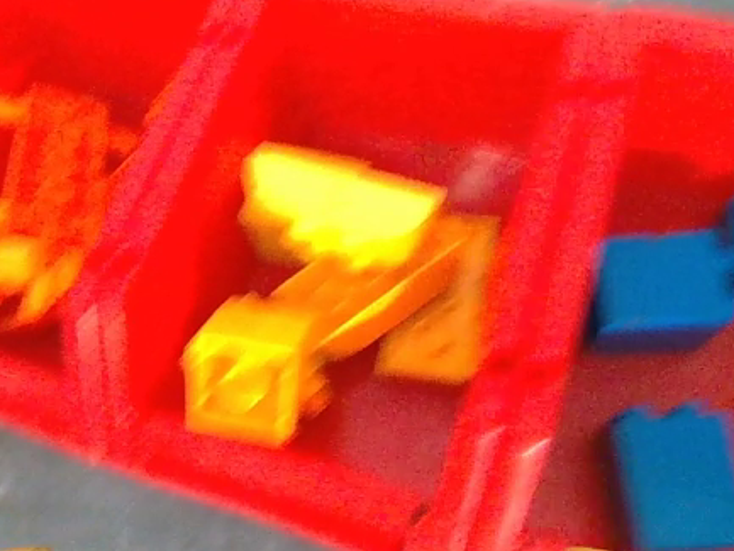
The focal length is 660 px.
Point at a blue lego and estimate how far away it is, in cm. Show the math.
Position in the image: (689, 499)
Edges: (671, 413), (698, 549)
Size in pixels = sqrt((698 - 671)**2 + (549 - 413)**2) = 139 px
Actual size ~ 3.9 cm
Depth = focal length * actual size / size in pixels = 660 * 3.9 / 139 = 18.5 cm
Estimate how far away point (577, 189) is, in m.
0.182
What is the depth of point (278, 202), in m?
0.212
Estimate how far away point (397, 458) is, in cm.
23.9
